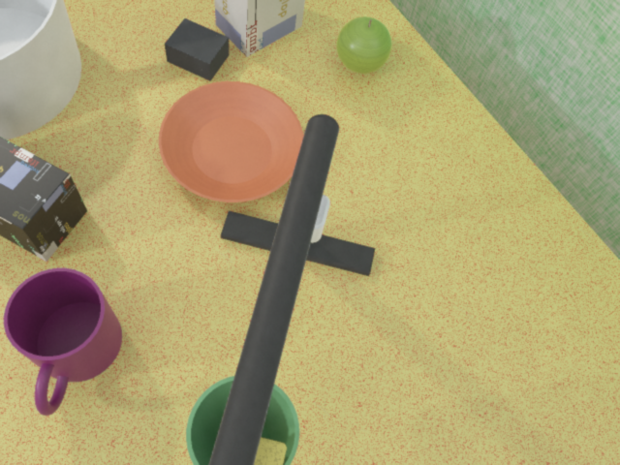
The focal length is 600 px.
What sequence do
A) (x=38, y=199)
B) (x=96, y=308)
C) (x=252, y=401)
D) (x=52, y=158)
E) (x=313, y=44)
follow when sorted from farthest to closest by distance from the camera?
(x=313, y=44) → (x=52, y=158) → (x=96, y=308) → (x=38, y=199) → (x=252, y=401)

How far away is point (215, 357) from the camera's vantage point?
57.9 cm

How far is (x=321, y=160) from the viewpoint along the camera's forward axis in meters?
0.42

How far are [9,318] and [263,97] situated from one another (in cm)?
35.6

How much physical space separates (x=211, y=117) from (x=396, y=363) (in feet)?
1.12

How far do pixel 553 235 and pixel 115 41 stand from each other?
1.843ft

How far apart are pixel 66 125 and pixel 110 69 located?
0.09 metres

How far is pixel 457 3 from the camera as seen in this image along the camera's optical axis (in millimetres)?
902

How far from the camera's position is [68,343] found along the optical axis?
0.57 m

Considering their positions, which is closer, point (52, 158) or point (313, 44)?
point (52, 158)

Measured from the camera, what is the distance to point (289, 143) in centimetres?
67.5

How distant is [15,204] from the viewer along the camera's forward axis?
0.54 metres

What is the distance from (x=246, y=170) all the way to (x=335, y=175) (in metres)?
0.10

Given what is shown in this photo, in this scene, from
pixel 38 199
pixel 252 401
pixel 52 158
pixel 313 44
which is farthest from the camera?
pixel 313 44

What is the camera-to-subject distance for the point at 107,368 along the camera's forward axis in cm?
56.4

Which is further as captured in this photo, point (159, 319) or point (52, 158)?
point (52, 158)

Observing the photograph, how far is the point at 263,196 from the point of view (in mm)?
632

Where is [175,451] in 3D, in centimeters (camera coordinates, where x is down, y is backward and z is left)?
(19.6, -54.0, 12.0)

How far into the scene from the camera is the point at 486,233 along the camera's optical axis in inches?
26.36

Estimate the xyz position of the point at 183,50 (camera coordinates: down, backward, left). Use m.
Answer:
(-0.209, -0.695, 0.145)

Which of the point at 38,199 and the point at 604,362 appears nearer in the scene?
the point at 38,199

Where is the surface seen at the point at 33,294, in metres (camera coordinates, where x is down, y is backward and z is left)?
(0.053, -0.524, 0.240)

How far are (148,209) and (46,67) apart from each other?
6.93 inches
